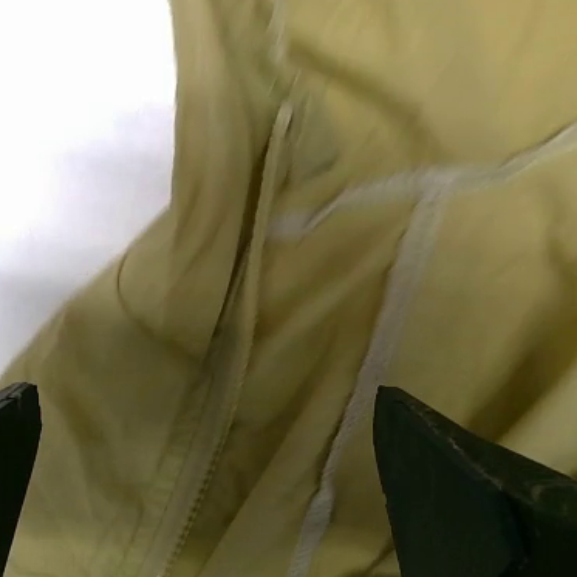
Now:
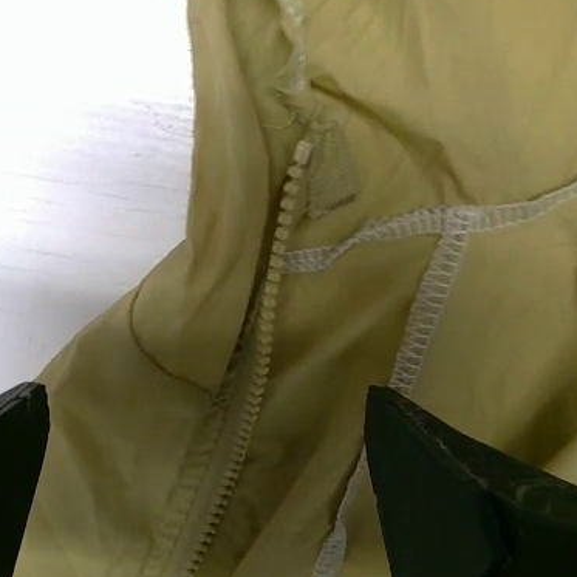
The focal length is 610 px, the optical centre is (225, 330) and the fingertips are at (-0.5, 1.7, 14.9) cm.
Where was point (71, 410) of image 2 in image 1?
[62, 382]
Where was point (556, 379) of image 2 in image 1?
[529, 335]
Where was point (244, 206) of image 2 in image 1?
[226, 174]
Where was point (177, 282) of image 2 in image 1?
[162, 250]
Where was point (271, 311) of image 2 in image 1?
[255, 276]
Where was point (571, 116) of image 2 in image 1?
[542, 78]
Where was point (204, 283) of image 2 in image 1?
[189, 251]
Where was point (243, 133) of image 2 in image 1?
[224, 103]
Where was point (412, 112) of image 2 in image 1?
[388, 78]
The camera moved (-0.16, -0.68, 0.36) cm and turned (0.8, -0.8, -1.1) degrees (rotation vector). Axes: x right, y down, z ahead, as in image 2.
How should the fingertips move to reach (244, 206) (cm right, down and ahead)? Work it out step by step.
In image 1: (226, 174)
Lens distortion: small
Without the rotation = (226, 174) rotated by (-0.8, 0.8, 1.1) degrees = (237, 183)
Disparity in y = 183 - 206 = -23 px
Pixels from centre = 183 - 330 = -147 px
Depth = (focal length · move down - pixels from centre · move ahead) / disparity = (610 · (-0.68) - (-147) · 0.36) / (-23) = (-414.8 - (-52.92)) / (-23) = -361.88 / (-23) = 15.7 cm
Right of the camera = (x - centre x) · depth / focal length = (244 - 225) · 15.7 / 610 = 0.5 cm
Down from the camera = (y - centre y) · depth / focal length = (206 - 330) · 15.7 / 610 = -3.2 cm
From the fingertips = (right, down, depth) - fingertips = (0.5, -3.2, 15.7) - (-0.5, 1.7, 14.9) = (1.0, -4.9, 0.8) cm
If I closed now, would that point be between the fingertips? no
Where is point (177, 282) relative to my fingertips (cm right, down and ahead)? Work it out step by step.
In image 1: (162, 250)
Lens distortion: small
Without the rotation = (162, 250) rotated by (-0.8, 0.8, 1.1) degrees = (172, 258)
Disparity in y = 258 - 282 = -24 px
Pixels from centre = 258 - 330 = -72 px
Depth = (focal length · move down - pixels from centre · move ahead) / disparity = (610 · (-0.68) - (-72) · 0.36) / (-24) = (-414.8 - (-25.92)) / (-24) = -388.88 / (-24) = 16.2 cm
Right of the camera = (x - centre x) · depth / focal length = (177 - 225) · 16.2 / 610 = -1.3 cm
Down from the camera = (y - centre y) · depth / focal length = (282 - 330) · 16.2 / 610 = -1.3 cm
From the fingertips = (right, down, depth) - fingertips = (-1.3, -1.3, 16.2) - (-0.5, 1.7, 14.9) = (-0.8, -3.0, 1.3) cm
If I closed now, would that point be between the fingertips? no
